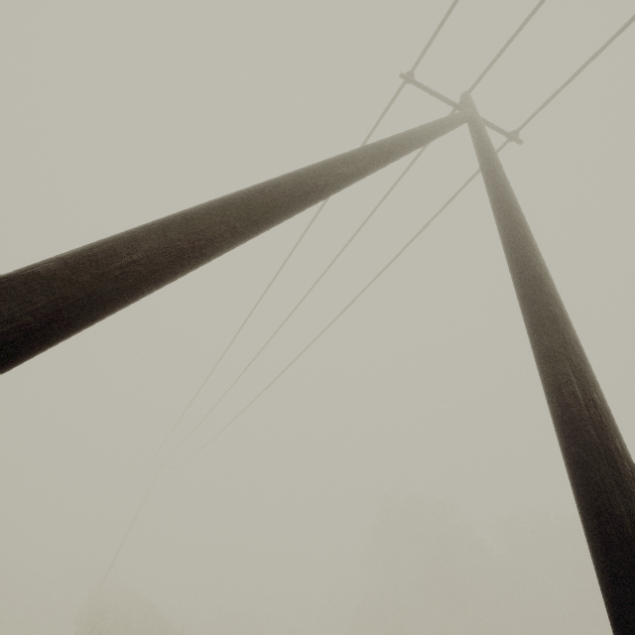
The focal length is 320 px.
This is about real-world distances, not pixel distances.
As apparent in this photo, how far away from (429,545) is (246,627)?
32656 millimetres

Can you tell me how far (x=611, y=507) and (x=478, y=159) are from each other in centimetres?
432

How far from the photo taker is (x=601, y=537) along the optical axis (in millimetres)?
1269

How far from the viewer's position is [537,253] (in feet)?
8.31

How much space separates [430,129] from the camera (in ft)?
12.3

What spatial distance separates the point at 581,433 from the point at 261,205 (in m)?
1.92

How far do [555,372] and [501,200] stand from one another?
7.07 feet

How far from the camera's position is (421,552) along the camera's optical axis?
3123 cm

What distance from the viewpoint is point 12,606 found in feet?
70.7

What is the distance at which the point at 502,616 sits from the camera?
27.8m

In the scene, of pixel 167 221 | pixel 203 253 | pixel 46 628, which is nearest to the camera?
pixel 167 221

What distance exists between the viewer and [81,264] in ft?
3.38

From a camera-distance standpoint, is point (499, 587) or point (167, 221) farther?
point (499, 587)

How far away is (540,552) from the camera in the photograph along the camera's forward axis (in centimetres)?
3269

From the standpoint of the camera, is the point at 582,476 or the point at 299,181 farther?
the point at 299,181

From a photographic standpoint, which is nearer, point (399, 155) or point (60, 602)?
point (399, 155)

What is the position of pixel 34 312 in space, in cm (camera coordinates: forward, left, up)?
(92, 82, 2)

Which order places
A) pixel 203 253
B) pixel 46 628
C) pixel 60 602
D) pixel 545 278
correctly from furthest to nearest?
pixel 60 602 > pixel 46 628 > pixel 545 278 > pixel 203 253

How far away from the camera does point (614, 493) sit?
132 centimetres
